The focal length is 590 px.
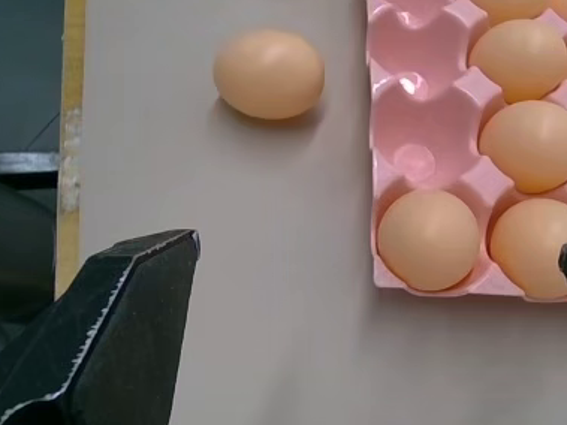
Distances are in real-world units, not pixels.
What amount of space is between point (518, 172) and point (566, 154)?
0.78 inches

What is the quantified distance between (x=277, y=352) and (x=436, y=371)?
6.3 cm

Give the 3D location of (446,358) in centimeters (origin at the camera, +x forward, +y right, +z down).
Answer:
(23.0, 6.5, 5.8)

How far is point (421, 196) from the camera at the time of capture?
0.220 m

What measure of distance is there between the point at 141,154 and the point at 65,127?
0.118 feet

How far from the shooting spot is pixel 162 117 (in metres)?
0.274

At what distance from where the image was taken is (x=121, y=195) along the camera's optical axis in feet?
0.832

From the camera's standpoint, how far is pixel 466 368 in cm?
22.9

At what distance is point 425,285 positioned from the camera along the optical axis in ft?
0.702

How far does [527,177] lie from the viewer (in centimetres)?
23.2

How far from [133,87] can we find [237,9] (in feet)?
0.233

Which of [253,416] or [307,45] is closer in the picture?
[253,416]

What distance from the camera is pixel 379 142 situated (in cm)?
25.4

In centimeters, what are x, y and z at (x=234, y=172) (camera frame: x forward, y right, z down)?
(26.3, -2.1, -1.7)

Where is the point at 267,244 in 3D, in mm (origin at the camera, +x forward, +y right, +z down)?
(247, -6, 13)

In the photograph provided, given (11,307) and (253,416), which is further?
(11,307)

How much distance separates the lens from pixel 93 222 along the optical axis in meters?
0.247

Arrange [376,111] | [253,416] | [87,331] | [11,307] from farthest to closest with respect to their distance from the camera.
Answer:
1. [11,307]
2. [376,111]
3. [253,416]
4. [87,331]

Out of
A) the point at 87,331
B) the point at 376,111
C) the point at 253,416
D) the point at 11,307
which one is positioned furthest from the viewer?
the point at 11,307

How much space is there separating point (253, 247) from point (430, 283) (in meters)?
0.075

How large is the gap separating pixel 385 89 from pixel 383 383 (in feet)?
0.394

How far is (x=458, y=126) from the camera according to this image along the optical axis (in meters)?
0.254
